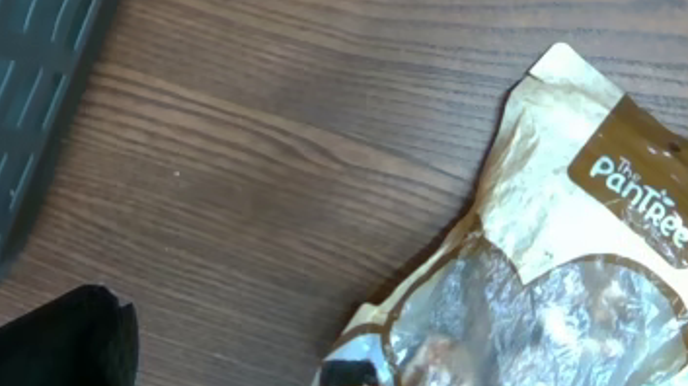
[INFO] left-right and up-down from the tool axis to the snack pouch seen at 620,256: right by 3.4 inches / down by 4.6 inches
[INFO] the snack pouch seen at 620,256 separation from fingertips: 8.4 inches
